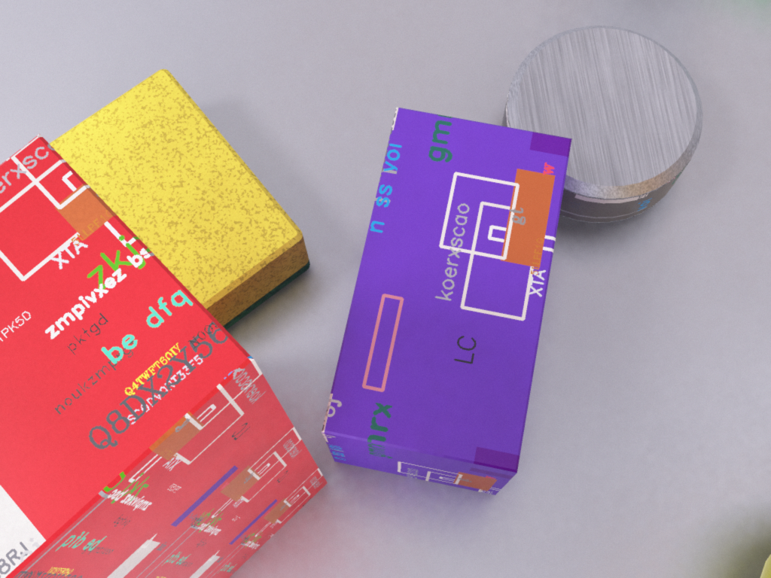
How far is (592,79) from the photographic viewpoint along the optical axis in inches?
16.22

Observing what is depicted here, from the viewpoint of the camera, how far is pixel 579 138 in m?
0.40

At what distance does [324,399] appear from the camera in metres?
0.41

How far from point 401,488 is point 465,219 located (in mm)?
120

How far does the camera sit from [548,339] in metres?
0.41

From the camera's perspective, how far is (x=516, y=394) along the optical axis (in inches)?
12.92

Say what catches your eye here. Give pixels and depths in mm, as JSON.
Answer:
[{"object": "sponge", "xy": [187, 196], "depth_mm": 392}]

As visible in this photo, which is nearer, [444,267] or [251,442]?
[251,442]

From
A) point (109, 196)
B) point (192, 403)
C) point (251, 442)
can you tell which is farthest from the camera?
point (109, 196)

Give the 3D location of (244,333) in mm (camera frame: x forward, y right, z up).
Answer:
(414, -62, -20)

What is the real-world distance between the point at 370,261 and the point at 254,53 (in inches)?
6.51

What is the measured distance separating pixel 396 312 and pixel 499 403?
4.9 cm

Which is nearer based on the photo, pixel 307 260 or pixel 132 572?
pixel 132 572

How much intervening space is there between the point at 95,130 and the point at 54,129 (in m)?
0.06

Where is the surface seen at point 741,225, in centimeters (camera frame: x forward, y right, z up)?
(42.7, 16.1, 2.9)

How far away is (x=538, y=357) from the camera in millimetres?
409

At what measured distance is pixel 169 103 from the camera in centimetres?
40.6

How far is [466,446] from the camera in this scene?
0.32 meters
